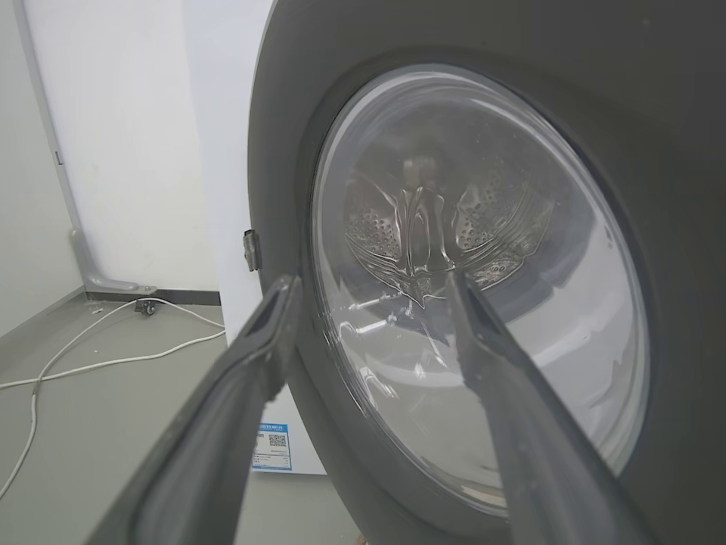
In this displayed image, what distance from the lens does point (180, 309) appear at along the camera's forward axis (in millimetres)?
1199

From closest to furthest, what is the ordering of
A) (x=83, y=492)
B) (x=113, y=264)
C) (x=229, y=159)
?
(x=229, y=159)
(x=83, y=492)
(x=113, y=264)

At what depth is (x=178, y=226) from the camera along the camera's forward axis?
3.615ft

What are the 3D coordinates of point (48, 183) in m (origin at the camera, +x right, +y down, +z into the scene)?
(-0.857, -0.242, 1.010)

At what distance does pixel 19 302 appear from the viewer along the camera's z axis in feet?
3.167

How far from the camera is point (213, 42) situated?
0.374 metres

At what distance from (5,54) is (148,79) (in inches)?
12.35

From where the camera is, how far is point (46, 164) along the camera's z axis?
3.278 feet

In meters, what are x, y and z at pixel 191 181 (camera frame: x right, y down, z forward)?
(-0.473, -0.253, 1.034)

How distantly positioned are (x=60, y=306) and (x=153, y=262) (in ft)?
0.933

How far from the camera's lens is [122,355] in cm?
99.7

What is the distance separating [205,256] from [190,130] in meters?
0.360

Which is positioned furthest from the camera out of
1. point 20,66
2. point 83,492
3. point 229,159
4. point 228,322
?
point 20,66

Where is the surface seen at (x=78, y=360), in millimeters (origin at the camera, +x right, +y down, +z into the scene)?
(-736, 228, 977)

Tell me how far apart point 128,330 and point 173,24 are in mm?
824

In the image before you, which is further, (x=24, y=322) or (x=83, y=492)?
(x=24, y=322)

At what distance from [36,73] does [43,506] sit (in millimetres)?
998

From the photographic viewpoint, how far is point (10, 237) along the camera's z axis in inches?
36.34

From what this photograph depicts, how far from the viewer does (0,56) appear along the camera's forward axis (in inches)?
32.64

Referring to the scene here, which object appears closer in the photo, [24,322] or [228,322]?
[228,322]

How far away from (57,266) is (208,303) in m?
0.418

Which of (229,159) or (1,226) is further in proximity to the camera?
(1,226)

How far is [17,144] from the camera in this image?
0.905 metres
